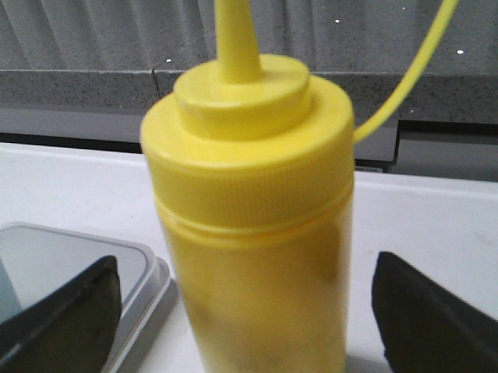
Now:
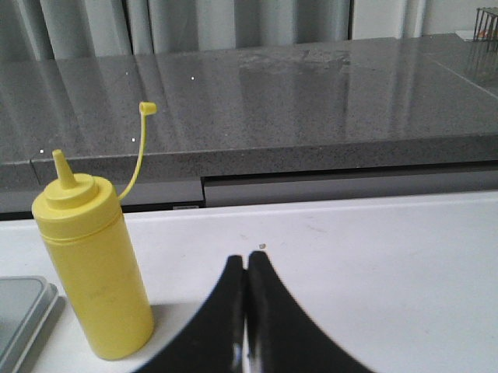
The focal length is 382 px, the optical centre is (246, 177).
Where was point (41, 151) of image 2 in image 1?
[168, 60]
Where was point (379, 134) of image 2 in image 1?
out of view
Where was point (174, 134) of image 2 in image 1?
[363, 49]
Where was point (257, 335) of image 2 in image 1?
on the gripper
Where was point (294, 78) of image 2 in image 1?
out of view
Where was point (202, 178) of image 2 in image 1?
[401, 123]
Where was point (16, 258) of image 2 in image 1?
[122, 205]
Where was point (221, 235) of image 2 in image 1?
[435, 225]
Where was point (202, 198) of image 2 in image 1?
[391, 158]
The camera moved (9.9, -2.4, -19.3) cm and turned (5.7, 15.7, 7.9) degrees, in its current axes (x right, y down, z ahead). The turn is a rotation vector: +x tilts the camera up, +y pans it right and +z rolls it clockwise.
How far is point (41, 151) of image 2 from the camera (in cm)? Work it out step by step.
In image 1: (168, 60)
Lens distortion: small
Corrected for the turn = (168, 60) rotated by (-5.7, -15.7, -7.9) degrees = (39, 111)
Disparity in y = 111 - 151 = -40 px
Pixels from centre = 111 - 177 = -66 px
Depth = (focal length × move down - pixels from centre × move ahead) / disparity = (382 × (-2.4) - (-66) × (-19.3)) / (-40) = (-916.8 - 1273.8) / (-40) = -2190.6 / (-40) = 54.8 cm
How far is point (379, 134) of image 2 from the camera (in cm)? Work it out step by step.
In image 1: out of view, so can't triangulate
Estimated depth ≈ 51.7 cm
